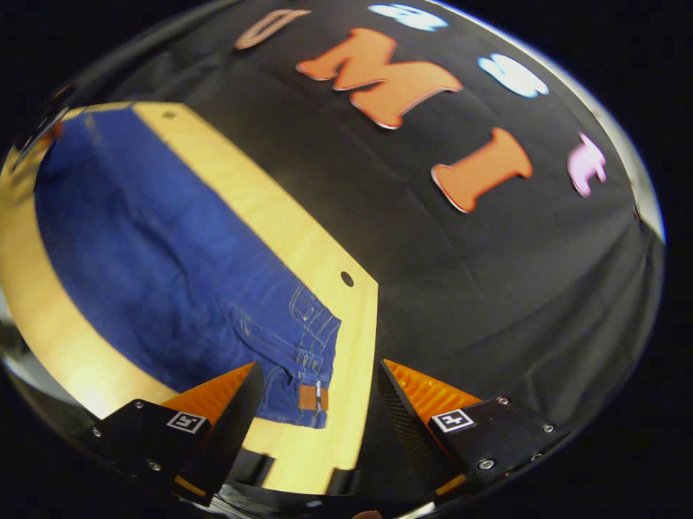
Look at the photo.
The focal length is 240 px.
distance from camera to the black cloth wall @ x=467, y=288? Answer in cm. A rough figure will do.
63
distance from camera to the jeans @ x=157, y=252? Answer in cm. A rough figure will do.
24
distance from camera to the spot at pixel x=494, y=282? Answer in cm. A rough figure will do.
59
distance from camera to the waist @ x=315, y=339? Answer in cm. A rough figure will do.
39
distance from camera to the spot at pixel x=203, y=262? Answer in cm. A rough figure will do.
30
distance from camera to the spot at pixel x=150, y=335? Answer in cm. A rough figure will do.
18
